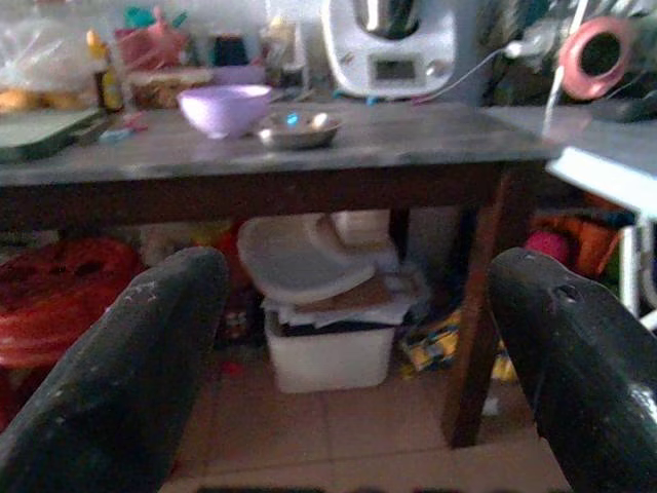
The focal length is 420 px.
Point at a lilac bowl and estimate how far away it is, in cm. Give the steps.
Pixel: (224, 112)
Endpoints: (182, 111), (267, 111)
Span in the image = 267 - 182 = 85 px
Physical span ≈ 12.8 cm
Distance = focal length × physical span / span in the image = 420 × 12.8 / 85 = 63.2 cm
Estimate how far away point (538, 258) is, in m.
0.089
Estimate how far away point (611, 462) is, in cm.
6.1
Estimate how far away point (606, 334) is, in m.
0.064
